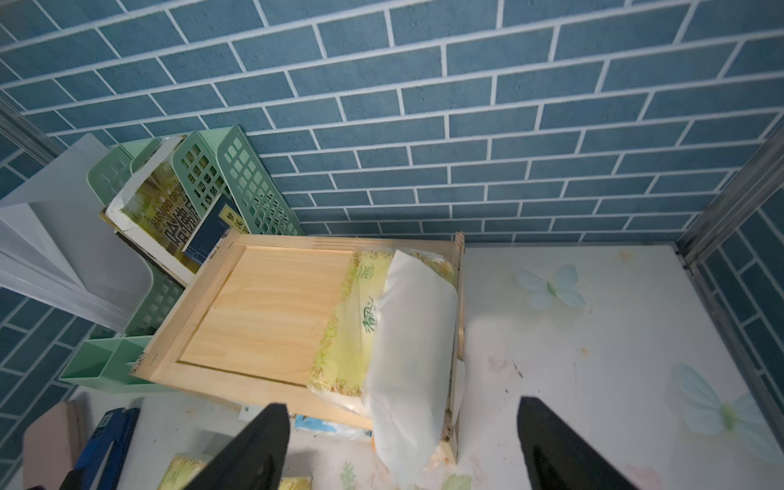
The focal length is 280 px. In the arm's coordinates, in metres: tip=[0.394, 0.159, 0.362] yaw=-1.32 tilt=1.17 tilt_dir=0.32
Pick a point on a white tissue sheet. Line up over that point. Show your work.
White tissue sheet: pixel (406, 381)
Going straight down, the gripper lands at: (424, 450)
Gap right in the image ≈ -0.009 m
Gap up in the image ≈ 0.036 m
Image right, in the arm's axes = (cos(yaw), sin(yaw)) = (cos(-1.32), sin(-1.32)) = (0.248, -0.969)
Image up, in the arm's axes = (-sin(yaw), cos(yaw)) = (0.969, 0.248)
Move = gap right × image right + gap up × image up = -0.009 × (0.248, -0.969) + 0.036 × (0.969, 0.248) = (0.033, 0.018) m
New position = tip + move = (0.394, 0.159) + (0.033, 0.018) = (0.427, 0.177) m
Length of the move = √(0.033² + 0.018²) = 0.038 m
Lined up before moving (within 0.02 m)? 0.038 ≥ 0.02, so no
